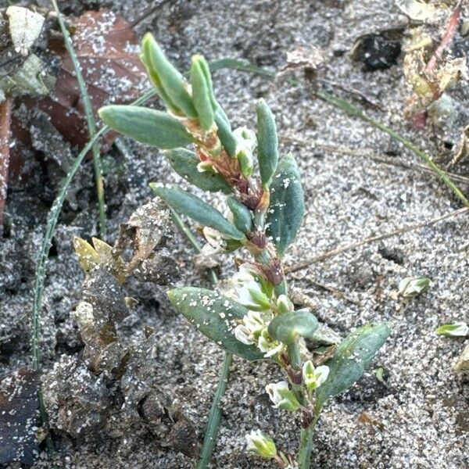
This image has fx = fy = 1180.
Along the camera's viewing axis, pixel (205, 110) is 154mm out.
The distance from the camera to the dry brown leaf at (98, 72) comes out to 238mm.
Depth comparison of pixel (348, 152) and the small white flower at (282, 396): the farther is pixel (348, 152).
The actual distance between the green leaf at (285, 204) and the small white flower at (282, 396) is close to 29mm.
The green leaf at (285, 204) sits 180mm from the camera.
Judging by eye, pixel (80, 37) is 240mm from the camera.
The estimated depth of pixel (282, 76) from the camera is 247mm.
